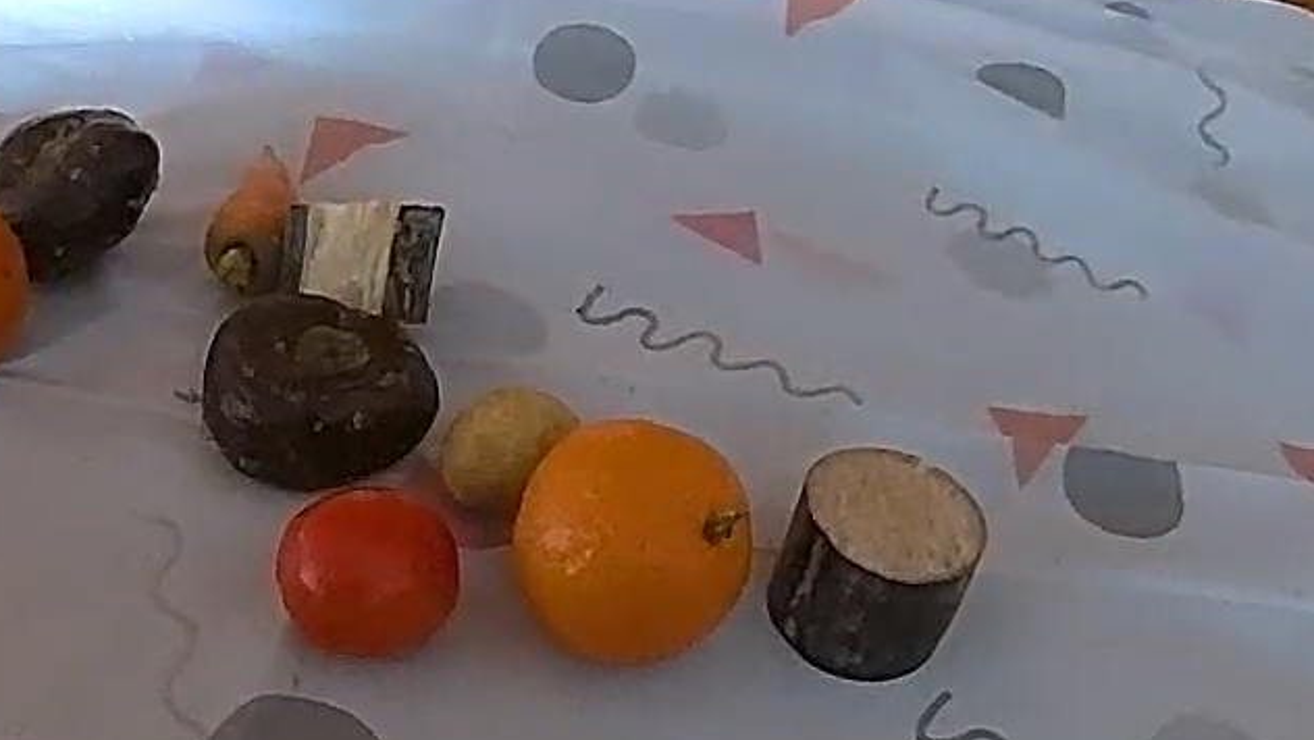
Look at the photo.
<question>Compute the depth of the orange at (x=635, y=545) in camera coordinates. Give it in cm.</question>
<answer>19.8 cm</answer>
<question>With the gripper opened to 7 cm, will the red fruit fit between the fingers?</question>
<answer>Yes</answer>
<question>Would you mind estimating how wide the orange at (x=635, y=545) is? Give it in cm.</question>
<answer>3.8 cm</answer>
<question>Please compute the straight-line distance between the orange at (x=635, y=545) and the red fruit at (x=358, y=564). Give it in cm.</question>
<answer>4.4 cm</answer>
